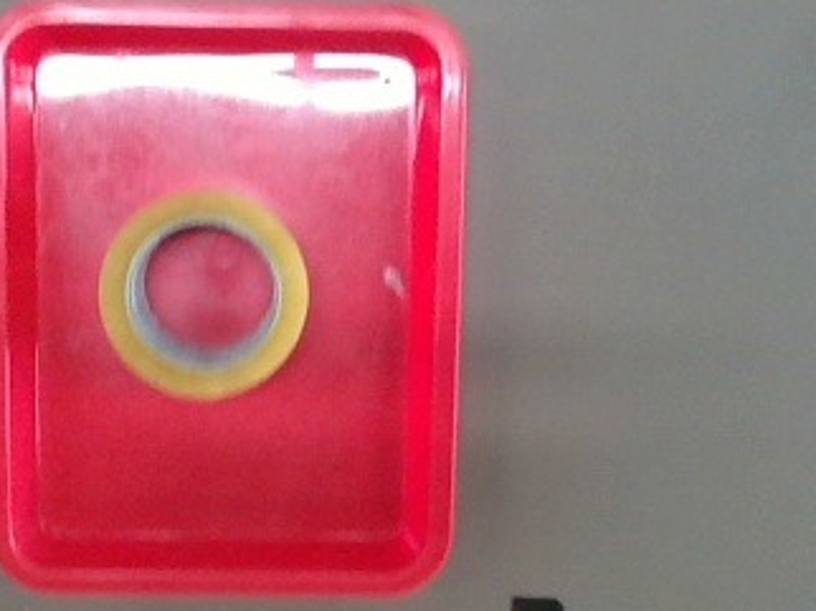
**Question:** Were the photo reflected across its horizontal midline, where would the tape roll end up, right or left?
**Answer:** Left.

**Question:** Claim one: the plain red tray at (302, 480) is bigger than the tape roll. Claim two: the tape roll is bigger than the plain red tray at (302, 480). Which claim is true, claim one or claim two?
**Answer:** Claim one.

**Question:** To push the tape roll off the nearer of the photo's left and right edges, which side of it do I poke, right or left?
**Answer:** Right.

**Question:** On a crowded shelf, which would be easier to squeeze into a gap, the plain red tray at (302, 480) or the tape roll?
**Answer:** The tape roll.

